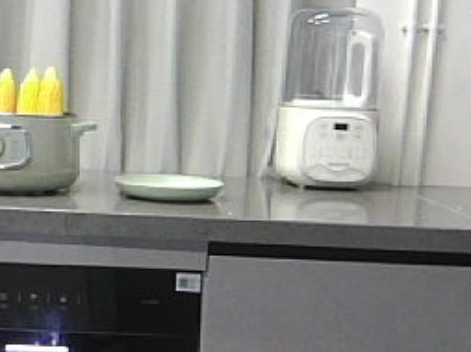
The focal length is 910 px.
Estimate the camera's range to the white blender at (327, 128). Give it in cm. 183.9 centimetres
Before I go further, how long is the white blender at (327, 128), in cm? 36.2 centimetres
